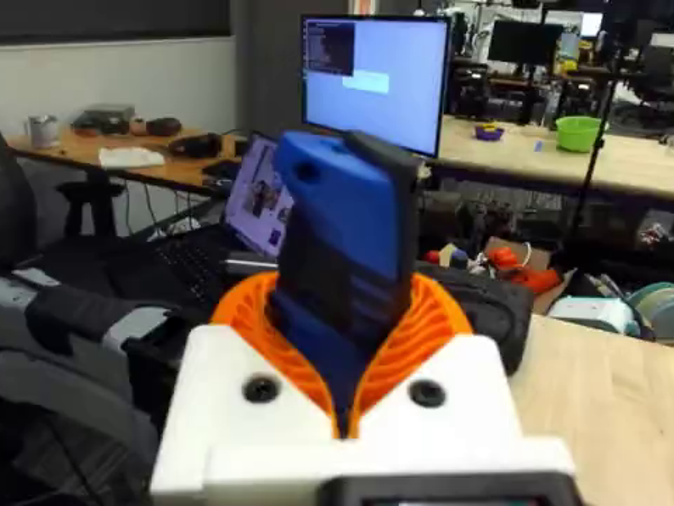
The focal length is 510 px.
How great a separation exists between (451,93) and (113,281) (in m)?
2.47

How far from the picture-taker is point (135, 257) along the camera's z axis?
0.92 m

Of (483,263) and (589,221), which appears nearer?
(483,263)

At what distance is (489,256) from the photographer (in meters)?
1.17

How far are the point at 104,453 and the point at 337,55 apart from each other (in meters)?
1.41

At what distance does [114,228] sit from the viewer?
6.616 ft

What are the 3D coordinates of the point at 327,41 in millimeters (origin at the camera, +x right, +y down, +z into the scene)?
(-29, -655, 1579)

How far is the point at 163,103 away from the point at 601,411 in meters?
2.49

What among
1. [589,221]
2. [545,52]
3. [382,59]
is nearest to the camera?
[382,59]

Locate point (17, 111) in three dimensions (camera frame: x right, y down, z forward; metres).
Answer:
(-1.220, -0.540, 1.923)

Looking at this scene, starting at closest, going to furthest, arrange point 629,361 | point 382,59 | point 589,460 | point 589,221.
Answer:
point 589,460, point 629,361, point 382,59, point 589,221

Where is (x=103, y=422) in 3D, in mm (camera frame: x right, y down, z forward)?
(-203, 147, 442)

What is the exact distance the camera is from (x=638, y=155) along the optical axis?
2298 mm

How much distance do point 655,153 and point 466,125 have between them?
0.85m

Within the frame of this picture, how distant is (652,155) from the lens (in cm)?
231.4

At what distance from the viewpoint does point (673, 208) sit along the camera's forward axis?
1884 millimetres

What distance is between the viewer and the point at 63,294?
0.44 metres

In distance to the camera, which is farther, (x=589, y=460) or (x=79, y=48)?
(x=79, y=48)

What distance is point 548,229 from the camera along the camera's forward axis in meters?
2.64

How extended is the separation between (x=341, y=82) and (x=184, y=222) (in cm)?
158.8

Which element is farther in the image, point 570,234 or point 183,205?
point 183,205

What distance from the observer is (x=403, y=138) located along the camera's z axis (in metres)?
1.49

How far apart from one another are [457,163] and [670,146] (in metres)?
1.18
